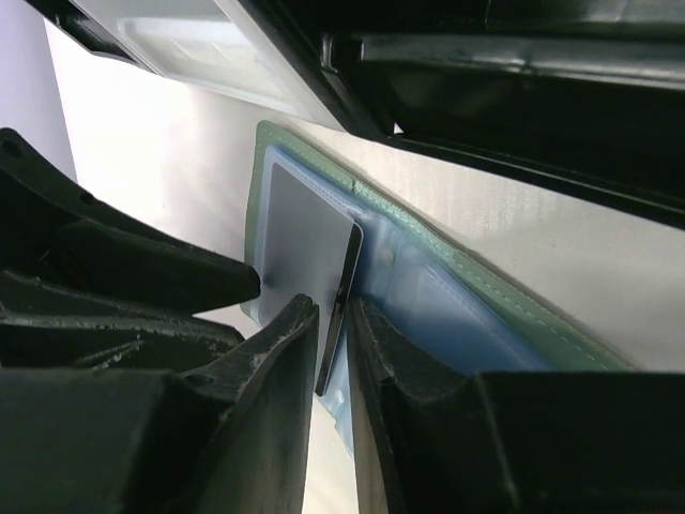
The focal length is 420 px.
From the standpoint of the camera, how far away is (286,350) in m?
0.091

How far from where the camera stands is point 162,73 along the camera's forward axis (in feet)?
0.550

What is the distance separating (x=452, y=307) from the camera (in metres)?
0.131

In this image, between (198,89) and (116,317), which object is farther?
(198,89)

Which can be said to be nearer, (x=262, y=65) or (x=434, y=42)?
(x=434, y=42)

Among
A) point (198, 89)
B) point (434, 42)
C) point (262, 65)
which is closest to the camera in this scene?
point (434, 42)

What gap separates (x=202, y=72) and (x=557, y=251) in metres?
0.120

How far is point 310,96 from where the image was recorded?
0.302ft

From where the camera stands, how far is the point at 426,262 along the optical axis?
134 mm

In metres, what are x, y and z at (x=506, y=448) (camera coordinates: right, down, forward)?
(0.012, 0.014, 0.029)

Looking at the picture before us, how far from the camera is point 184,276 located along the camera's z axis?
184mm

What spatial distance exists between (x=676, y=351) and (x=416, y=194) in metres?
0.077

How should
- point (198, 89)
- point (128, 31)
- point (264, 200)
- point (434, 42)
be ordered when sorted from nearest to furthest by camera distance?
point (434, 42)
point (128, 31)
point (264, 200)
point (198, 89)

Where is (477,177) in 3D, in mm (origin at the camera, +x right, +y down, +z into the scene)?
(38, -22, 117)

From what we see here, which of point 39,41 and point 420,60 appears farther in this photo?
point 39,41

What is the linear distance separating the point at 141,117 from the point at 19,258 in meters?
0.168

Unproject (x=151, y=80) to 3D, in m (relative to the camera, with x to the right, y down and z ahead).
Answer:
(-0.124, -0.115, 0.273)

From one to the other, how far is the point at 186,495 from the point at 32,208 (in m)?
0.173

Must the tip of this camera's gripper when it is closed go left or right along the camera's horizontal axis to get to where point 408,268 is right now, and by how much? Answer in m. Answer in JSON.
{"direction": "right", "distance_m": 0.025}

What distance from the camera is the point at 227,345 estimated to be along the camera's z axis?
0.161m

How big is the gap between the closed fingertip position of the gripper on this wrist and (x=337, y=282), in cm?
1.8

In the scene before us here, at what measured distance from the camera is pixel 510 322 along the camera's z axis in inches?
4.56

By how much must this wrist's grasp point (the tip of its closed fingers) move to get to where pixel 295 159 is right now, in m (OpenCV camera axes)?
(-0.016, -0.058, 0.022)

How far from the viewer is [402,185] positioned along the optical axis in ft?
0.449

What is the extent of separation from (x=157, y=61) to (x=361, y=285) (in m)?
0.115

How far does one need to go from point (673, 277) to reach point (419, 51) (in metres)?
0.073

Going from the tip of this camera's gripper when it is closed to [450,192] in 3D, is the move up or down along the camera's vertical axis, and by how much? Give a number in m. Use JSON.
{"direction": "up", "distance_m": 0.038}
